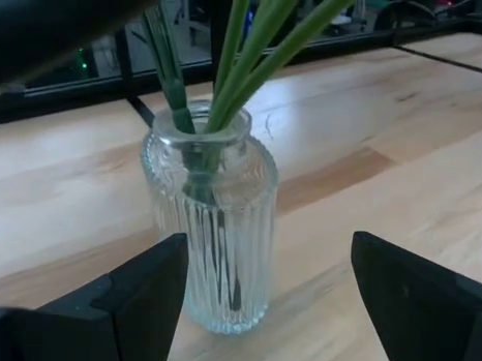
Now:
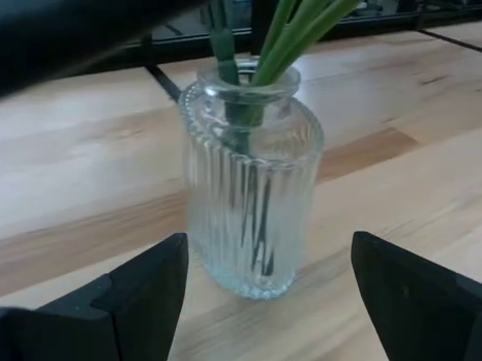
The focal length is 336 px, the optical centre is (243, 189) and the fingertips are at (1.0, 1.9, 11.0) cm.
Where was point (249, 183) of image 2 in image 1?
[209, 223]
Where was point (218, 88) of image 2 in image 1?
[173, 139]
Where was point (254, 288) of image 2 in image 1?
[225, 323]
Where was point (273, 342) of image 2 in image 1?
out of view
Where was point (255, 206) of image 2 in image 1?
[215, 247]
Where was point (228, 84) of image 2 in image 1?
[182, 133]
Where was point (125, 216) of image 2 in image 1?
[105, 253]
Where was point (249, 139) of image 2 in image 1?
[207, 184]
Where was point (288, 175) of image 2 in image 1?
[245, 216]
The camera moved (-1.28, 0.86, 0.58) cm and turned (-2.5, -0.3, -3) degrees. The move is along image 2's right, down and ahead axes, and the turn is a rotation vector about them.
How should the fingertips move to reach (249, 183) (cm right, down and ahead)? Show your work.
Match in image 1: (209, 223)
Lens distortion: small
With the camera's turn undone = (209, 223) rotated by (2.5, 0.3, 3) degrees = (210, 206)
Shift in x = 210 − 249 = -39 px
Pixels from centre = 210 − 243 = -33 px
Depth = (focal length × move right − pixels from centre × move ahead) ÷ shift = (336 × (-1.28) − (-33) × 0.58) ÷ (-39) = (-430.08 − (-19.14)) ÷ (-39) = -410.94 ÷ (-39) = 10.5 cm
Right of the camera = (x − centre x) × depth ÷ focal length = (249 − 243) × 10.5 ÷ 336 = 0.2 cm
Down from the camera = (y − centre y) × depth ÷ focal length = (183 − 189) × 10.5 ÷ 336 = -0.2 cm
Offset = (right, down, depth) − fingertips = (0.2, -0.2, 10.5) − (1.0, 1.9, 11.0) = (-0.8, -2.1, -0.5) cm
Between the fingers? no
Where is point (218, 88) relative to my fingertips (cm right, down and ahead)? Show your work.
Match in image 1: (173, 139)
Lens distortion: small
With the camera's turn undone = (173, 139) rotated by (2.5, 0.3, 3) degrees = (177, 120)
Shift in x = 177 − 218 = -41 px
Pixels from centre = 177 − 243 = -66 px
Depth = (focal length × move right − pixels from centre × move ahead) ÷ shift = (336 × (-1.28) − (-66) × 0.58) ÷ (-41) = (-430.08 − (-38.28)) ÷ (-41) = -391.8 ÷ (-41) = 9.6 cm
Right of the camera = (x − centre x) × depth ÷ focal length = (218 − 243) × 9.6 ÷ 336 = -0.7 cm
Down from the camera = (y − centre y) × depth ÷ focal length = (88 − 189) × 9.6 ÷ 336 = -2.9 cm
Offset = (right, down, depth) − fingertips = (-0.7, -2.9, 9.6) − (1.0, 1.9, 11.0) = (-1.7, -4.8, -1.4) cm
Between the fingers? no
